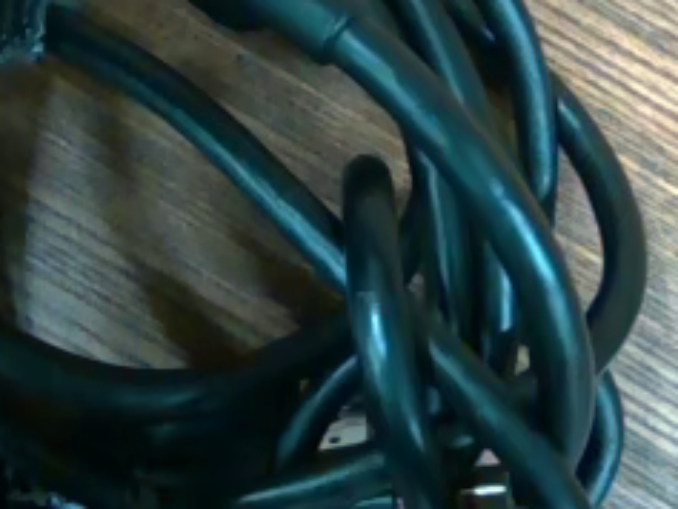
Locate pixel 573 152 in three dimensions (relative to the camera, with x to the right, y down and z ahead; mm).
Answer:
(33, -15, 131)

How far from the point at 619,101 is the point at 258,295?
0.061 m

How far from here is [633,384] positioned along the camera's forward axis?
5.50 inches

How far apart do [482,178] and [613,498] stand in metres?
0.067

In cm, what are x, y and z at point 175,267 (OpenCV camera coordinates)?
(-2.5, 0.2, 14.0)

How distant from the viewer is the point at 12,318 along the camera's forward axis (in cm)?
14.1

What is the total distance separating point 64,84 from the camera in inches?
5.47

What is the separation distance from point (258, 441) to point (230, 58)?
0.184 feet

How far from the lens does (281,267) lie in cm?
14.0

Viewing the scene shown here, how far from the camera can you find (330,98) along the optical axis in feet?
0.454

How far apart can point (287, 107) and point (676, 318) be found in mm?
66

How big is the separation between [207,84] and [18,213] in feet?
0.114

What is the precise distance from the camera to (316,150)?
139 mm

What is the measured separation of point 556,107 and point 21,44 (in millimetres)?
72

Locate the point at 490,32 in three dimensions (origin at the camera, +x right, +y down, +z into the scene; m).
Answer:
(0.021, -0.030, 0.125)

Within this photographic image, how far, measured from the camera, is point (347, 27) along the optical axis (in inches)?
3.86

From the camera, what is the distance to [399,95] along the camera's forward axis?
99 mm

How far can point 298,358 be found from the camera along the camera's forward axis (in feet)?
0.407
